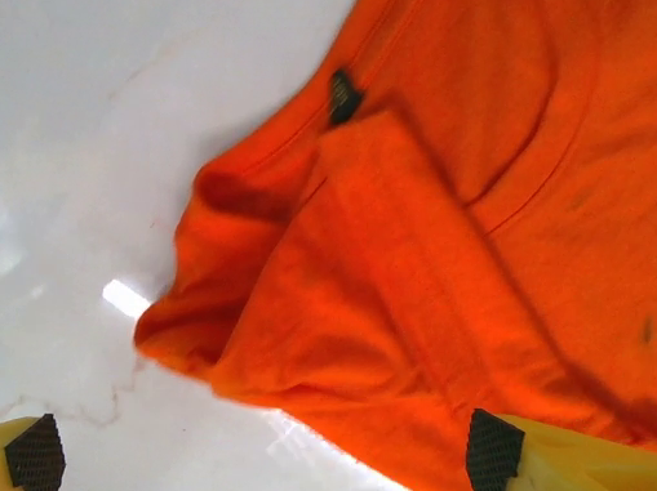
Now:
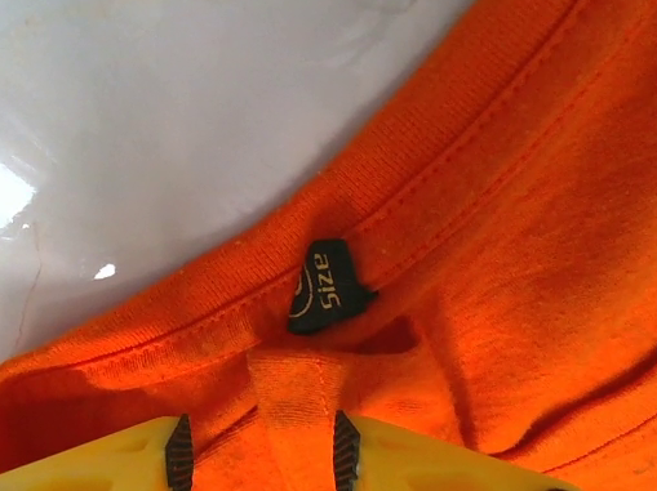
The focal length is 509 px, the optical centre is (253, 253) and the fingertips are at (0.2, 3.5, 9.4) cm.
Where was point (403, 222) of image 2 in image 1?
[368, 56]
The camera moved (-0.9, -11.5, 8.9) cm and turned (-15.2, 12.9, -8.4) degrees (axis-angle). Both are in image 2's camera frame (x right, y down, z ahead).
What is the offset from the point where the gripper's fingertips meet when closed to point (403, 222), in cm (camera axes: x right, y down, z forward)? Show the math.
Match in image 1: (368, 56)
Lens distortion: small
Corrected for the turn = (368, 56) rotated by (15.2, -12.9, 8.4) degrees = (301, -97)
Parallax in y = -97 - 222 = -319 px
Pixels from centre = -97 - 253 = -350 px
Depth = (focal length · move down - pixels from centre · move ahead) / parallax = (509 · (-11.5) - (-350) · 8.9) / (-319) = (-5853.5 - (-3115)) / (-319) = -2738.5 / (-319) = 8.6 cm
Right of the camera = (x - centre x) · depth / focal length = (403 - 253) · 8.6 / 509 = 2.5 cm
Down from the camera = (y - centre y) · depth / focal length = (222 - 253) · 8.6 / 509 = -0.5 cm
Offset = (right, down, depth) - fingertips = (2.5, -0.5, 8.6) - (0.2, 3.5, 9.4) = (2.3, -4.0, -0.8) cm
Between the fingers? no
